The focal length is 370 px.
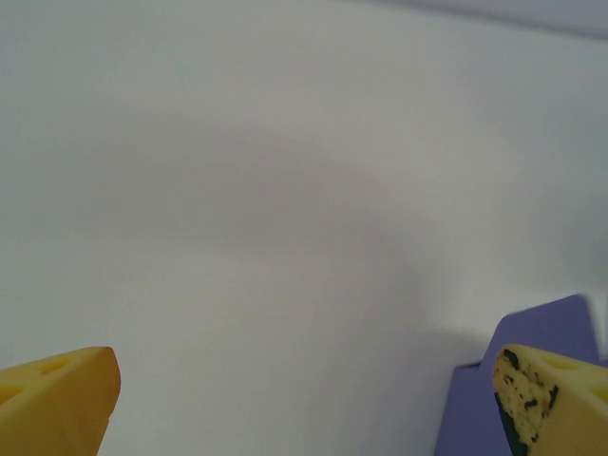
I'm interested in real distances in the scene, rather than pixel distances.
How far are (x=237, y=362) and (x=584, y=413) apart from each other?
230 millimetres

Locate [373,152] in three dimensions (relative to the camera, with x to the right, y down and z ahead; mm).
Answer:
(69, -71, 351)

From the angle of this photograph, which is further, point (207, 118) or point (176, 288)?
point (207, 118)

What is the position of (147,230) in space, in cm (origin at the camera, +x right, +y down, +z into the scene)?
(-11.9, 0.2, 28.9)

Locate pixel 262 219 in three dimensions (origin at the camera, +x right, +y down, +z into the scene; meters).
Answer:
(-0.031, -0.007, 0.308)

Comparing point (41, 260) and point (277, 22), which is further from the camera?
point (277, 22)

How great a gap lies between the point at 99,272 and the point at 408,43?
0.387m

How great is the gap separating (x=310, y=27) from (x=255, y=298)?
0.297m

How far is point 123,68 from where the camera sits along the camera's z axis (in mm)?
341

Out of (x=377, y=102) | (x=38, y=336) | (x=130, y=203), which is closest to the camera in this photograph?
(x=38, y=336)

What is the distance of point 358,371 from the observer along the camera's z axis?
0.905 ft

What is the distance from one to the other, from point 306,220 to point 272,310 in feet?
0.262

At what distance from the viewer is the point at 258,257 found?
296 mm

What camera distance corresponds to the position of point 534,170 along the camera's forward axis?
1.231 ft

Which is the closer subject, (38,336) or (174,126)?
(38,336)

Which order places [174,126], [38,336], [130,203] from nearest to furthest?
[38,336] < [130,203] < [174,126]

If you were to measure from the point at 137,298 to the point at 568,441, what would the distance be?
0.861ft

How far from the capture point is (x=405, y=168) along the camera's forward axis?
0.350 m

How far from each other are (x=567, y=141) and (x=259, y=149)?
1.089ft

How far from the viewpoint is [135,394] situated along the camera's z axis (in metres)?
0.247

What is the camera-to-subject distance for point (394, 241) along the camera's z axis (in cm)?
32.0

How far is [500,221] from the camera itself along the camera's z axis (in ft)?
1.133

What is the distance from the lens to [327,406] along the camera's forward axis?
0.865 ft
